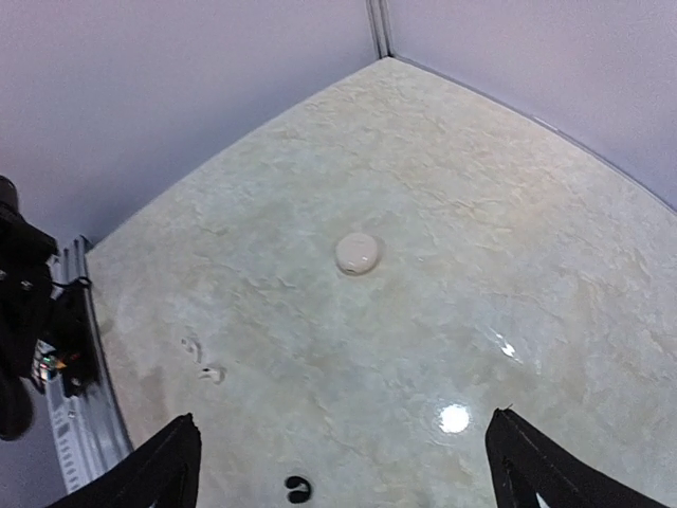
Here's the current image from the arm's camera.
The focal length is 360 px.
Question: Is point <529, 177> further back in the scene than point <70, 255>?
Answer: No

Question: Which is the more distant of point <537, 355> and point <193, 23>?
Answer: Point <193, 23>

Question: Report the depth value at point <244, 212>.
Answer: 49.1 centimeters

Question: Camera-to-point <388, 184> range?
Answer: 46.2 centimeters

